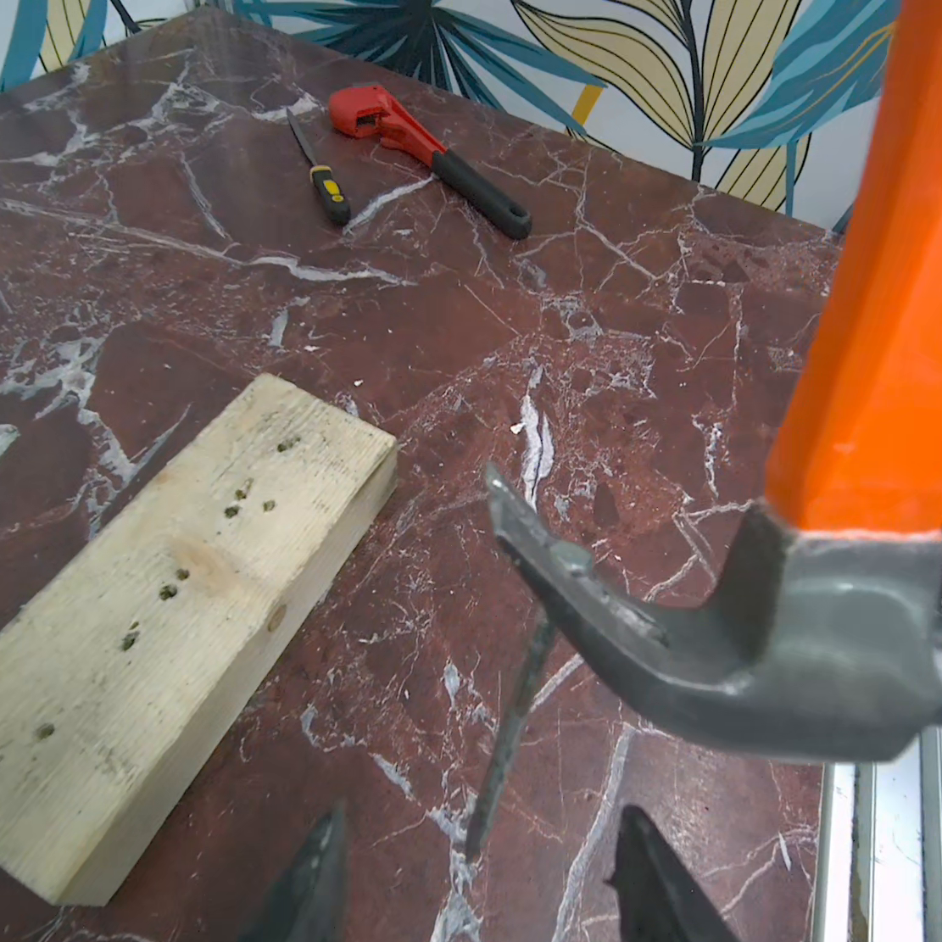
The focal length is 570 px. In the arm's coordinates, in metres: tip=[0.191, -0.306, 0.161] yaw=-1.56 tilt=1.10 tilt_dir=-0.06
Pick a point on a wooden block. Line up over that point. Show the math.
Wooden block: at (52, 757)
Going straight down, the gripper lands at: (426, 895)
Offset right in the picture ≈ -0.130 m
Offset up in the picture ≈ 0.033 m
Picture right, in the arm's axes = (cos(yaw), sin(yaw)) = (cos(-1.56), sin(-1.56)) = (0.011, -1.000)
Picture up, in the arm's axes = (-sin(yaw), cos(yaw)) = (1.000, 0.011)
Move = offset right × picture right + offset up × picture up = -0.130 × (0.011, -1.000) + 0.033 × (1.000, 0.011) = (0.032, 0.130) m
New position = tip + move = (0.191, -0.306) + (0.032, 0.130) = (0.223, -0.176) m
Length of the move = √(0.032² + 0.130²) = 0.134 m
Lined up already (within 0.02 m)? 0.134 ≥ 0.02, so no
